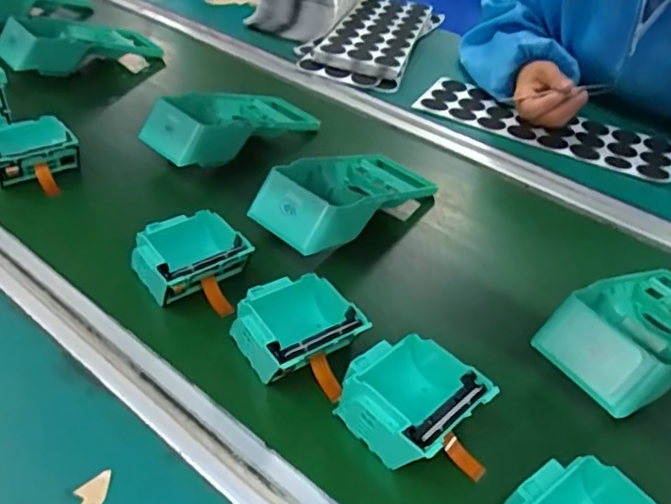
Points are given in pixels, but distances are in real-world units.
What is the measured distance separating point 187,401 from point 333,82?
1.697 feet

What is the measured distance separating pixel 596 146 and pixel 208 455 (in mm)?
562

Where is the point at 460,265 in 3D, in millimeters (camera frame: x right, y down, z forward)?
(113, 12, 530)

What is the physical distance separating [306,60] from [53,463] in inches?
24.15

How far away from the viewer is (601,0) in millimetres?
726

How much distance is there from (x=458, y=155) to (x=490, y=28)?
0.935 ft

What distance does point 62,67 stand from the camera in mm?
723

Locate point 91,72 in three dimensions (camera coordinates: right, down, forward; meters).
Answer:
(-0.307, -0.225, 0.740)

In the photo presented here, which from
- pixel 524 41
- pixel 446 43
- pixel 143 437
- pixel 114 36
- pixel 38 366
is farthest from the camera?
pixel 446 43

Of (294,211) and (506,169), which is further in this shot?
(506,169)

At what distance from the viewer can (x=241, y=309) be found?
0.405 m

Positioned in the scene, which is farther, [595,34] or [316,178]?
[595,34]

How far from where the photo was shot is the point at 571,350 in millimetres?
401

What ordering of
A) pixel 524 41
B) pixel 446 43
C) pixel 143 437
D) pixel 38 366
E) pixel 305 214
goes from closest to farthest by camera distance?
pixel 143 437 → pixel 38 366 → pixel 305 214 → pixel 524 41 → pixel 446 43

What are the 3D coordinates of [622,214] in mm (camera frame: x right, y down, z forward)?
(290, -38, 594)

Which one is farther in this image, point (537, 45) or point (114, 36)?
point (114, 36)

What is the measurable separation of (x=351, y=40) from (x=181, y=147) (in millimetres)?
371

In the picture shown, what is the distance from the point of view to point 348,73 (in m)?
0.775

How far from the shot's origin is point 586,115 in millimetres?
753

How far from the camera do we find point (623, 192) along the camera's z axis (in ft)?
2.045

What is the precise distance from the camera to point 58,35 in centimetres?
71.1

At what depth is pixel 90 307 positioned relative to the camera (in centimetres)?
43.2

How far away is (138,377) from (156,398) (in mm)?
22
